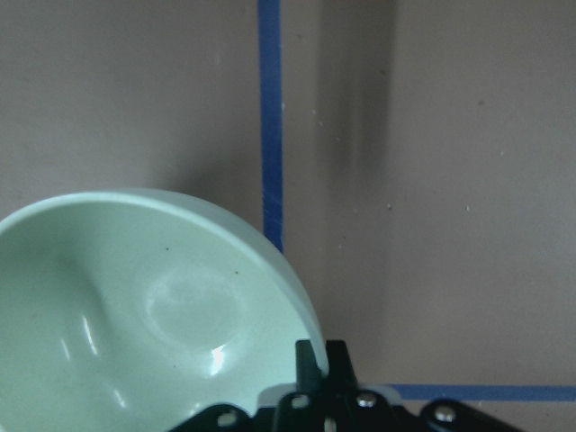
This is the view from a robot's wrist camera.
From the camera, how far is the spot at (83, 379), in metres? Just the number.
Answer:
0.179
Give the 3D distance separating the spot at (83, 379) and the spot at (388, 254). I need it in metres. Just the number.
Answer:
0.151
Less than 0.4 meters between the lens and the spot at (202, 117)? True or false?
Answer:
true
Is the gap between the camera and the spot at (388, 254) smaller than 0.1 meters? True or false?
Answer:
false
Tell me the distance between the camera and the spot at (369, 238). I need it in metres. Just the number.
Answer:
0.208
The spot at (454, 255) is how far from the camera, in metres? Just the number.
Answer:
0.209
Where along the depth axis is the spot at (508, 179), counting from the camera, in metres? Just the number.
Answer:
0.198
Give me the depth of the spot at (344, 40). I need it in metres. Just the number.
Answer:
0.184
